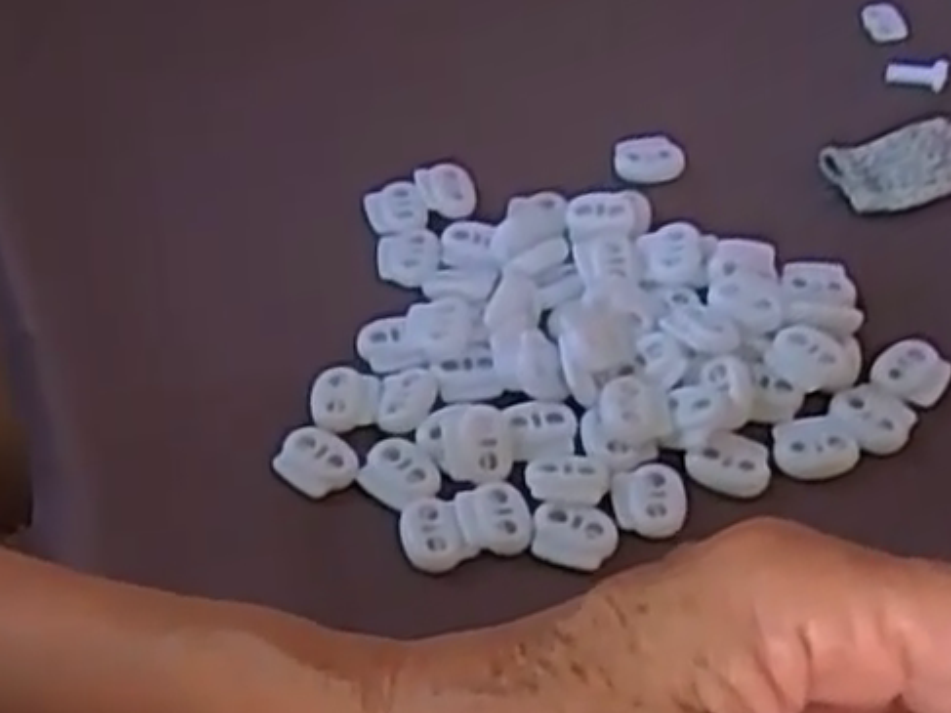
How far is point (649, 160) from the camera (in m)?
0.44
